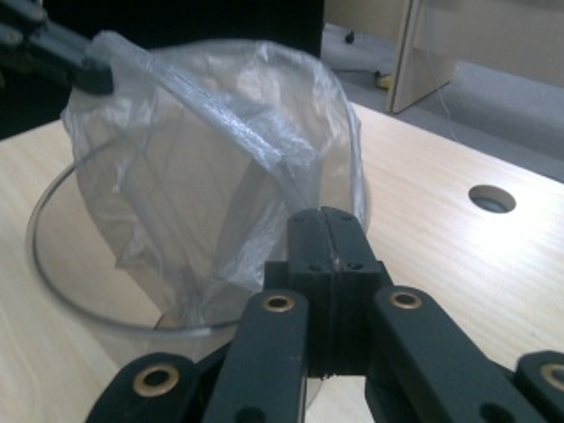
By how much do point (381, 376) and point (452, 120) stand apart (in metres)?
2.04

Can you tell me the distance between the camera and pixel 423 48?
166.8cm

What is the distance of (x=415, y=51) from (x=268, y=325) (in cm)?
194.3

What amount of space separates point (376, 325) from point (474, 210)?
0.40 meters

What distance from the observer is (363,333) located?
0.08 meters

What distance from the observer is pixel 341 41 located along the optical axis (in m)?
2.68

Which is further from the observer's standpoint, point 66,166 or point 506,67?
point 506,67

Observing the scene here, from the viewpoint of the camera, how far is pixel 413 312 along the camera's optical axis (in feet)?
0.22

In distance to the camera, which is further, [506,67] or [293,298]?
[506,67]

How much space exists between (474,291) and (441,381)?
1.076 ft

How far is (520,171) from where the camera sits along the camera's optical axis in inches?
18.46

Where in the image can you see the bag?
(201,140)

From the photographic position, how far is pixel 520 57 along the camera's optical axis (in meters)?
1.43

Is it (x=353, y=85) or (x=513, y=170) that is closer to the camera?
(x=513, y=170)

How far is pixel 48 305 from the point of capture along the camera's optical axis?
0.34 meters

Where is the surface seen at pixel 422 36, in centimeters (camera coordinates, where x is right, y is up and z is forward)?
(60.5, 75.7, 164.4)

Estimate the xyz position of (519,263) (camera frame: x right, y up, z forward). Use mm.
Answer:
(225, -49, 360)

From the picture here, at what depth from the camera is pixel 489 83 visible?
218.0 centimetres
